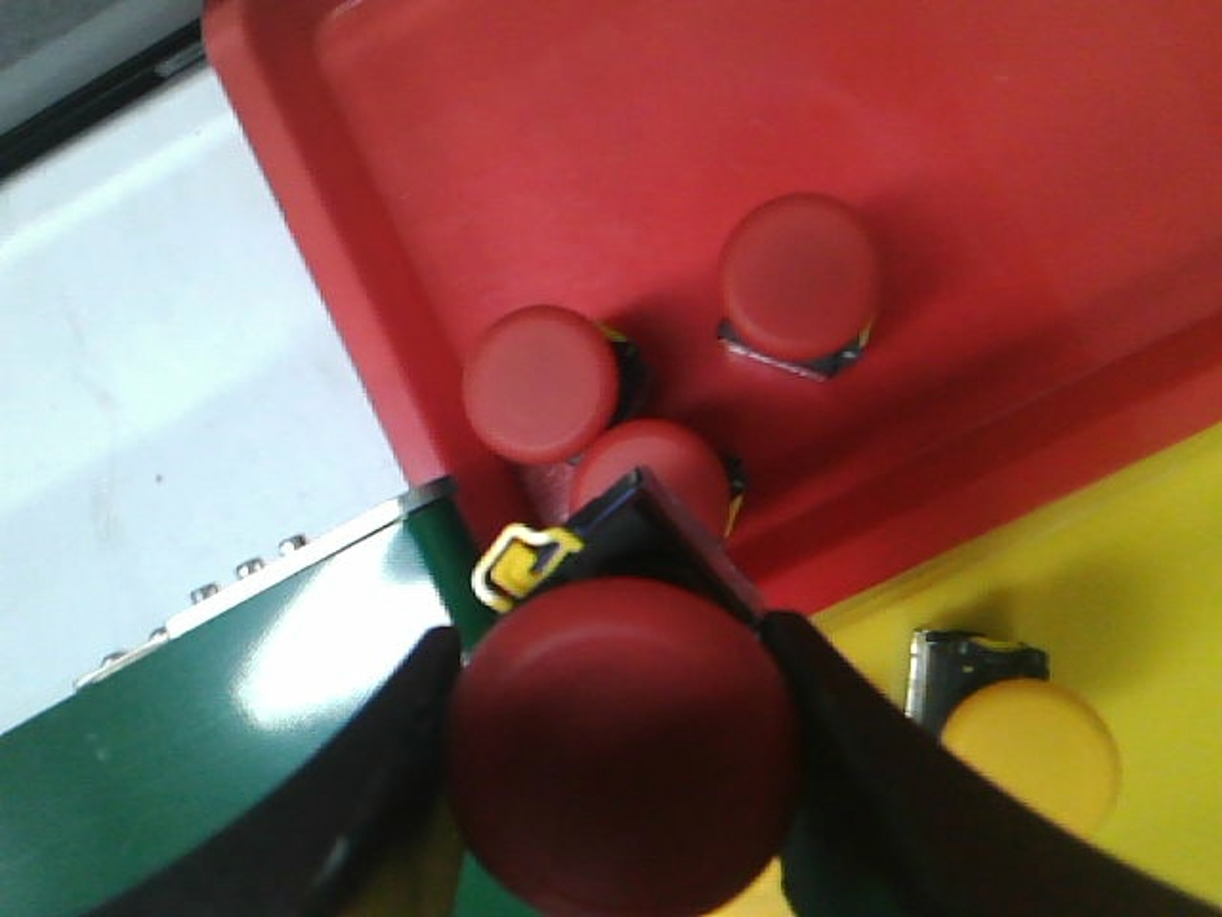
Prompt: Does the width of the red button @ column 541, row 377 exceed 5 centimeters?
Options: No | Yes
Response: No

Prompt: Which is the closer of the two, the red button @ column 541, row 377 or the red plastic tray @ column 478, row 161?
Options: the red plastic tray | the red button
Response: the red button

